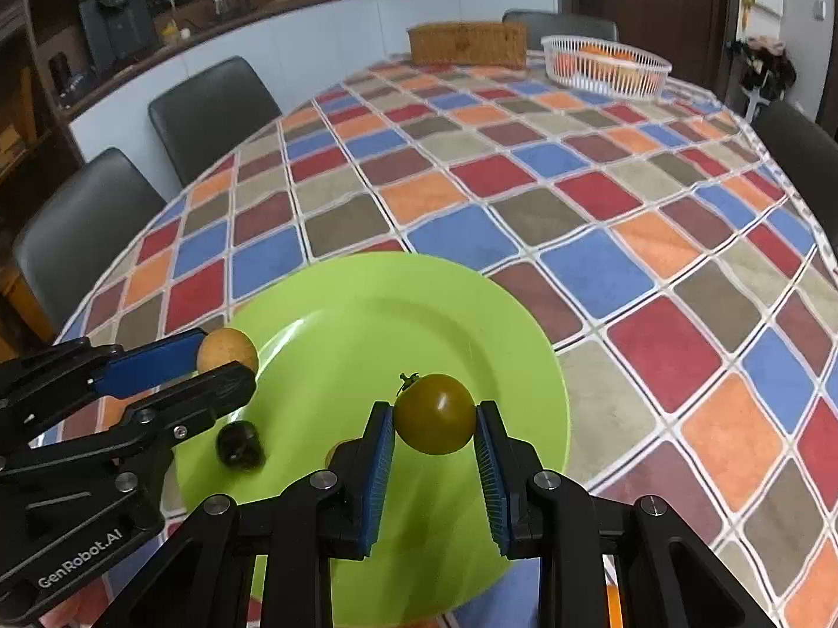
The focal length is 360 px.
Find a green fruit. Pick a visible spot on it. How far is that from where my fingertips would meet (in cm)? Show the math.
Where the fingertips would meet: at (437, 413), depth ~ 12.9 cm
Green fruit: at (433, 411), depth ~ 11.0 cm
Ahead = object depth - fingertip depth = 11.0 - 12.9 = -1.9 cm
Right of the fingertips ~ -0.1 cm
Down from the fingertips ~ -0.6 cm
Total distance = sqrt(ahead**2 + right**2 + down**2) = sqrt((-1.9)**2 + (-0.1)**2 + (-0.6)**2) = 2.0 cm
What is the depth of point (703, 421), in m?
0.16
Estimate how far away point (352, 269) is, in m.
0.24
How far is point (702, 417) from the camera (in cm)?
16.4
